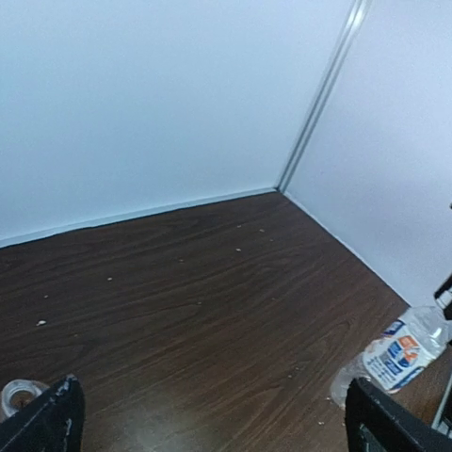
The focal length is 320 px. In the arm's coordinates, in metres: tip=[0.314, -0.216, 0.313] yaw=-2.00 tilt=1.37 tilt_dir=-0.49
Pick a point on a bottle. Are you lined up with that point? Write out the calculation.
Bottle: at (415, 339)
Where the gripper would land if it went straight down: below the picture
Gap right in the picture ≈ 0.258 m
Gap up in the picture ≈ 0.124 m
Picture right, in the arm's axes = (cos(yaw), sin(yaw)) = (cos(-2.00), sin(-2.00)) = (-0.416, -0.909)
Picture up, in the arm's axes = (-sin(yaw), cos(yaw)) = (0.909, -0.416)
Move = gap right × picture right + gap up × picture up = 0.258 × (-0.416, -0.909) + 0.124 × (0.909, -0.416) = (0.005, -0.286) m
New position = tip + move = (0.314, -0.216) + (0.005, -0.286) = (0.319, -0.502) m
Length of the move = √(0.005² + (-0.286)²) = 0.286 m
Lined up (within 0.02 m)? 0.286 ≥ 0.02, so no
